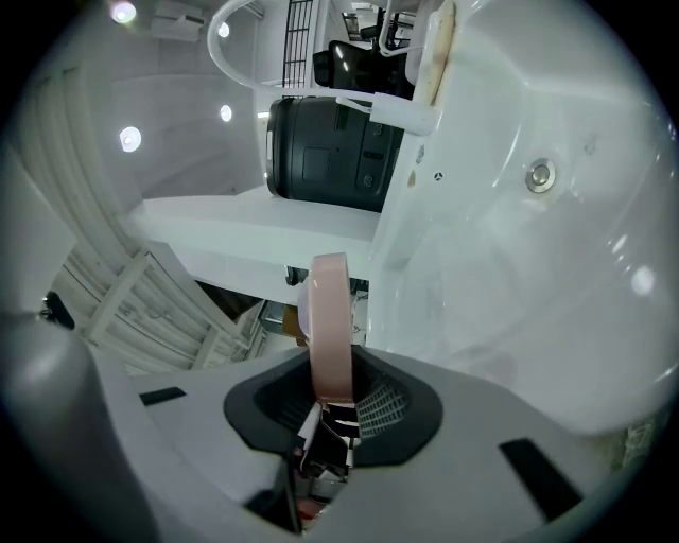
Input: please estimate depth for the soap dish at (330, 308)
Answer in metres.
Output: 0.097
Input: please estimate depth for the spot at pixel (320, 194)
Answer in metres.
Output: 0.744
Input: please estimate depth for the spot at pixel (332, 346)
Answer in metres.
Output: 0.091
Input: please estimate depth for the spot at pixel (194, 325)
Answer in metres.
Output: 1.934
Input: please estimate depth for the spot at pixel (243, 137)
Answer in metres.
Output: 3.471
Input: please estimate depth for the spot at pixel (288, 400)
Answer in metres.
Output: 0.068
